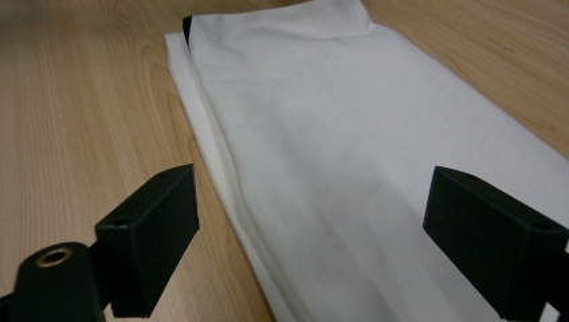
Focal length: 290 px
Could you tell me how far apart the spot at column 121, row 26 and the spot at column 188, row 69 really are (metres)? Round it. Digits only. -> 0.10
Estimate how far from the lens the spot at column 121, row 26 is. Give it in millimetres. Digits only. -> 271
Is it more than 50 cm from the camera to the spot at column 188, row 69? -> nope
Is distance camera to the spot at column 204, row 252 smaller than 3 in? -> nope
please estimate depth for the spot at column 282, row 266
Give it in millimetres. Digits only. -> 143
